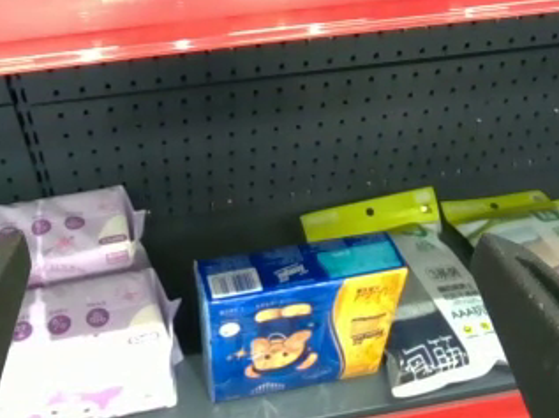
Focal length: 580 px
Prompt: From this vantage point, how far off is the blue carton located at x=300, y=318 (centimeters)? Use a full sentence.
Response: From the viewpoint of this photo, the blue carton located at x=300, y=318 is 46 centimeters away.

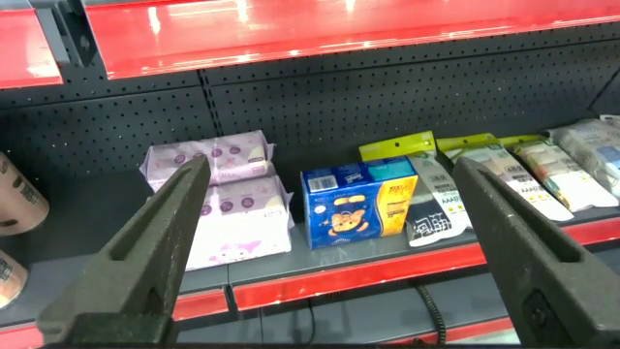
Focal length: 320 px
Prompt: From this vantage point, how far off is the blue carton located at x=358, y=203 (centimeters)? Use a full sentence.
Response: From the viewpoint of this photo, the blue carton located at x=358, y=203 is 46 centimeters away.

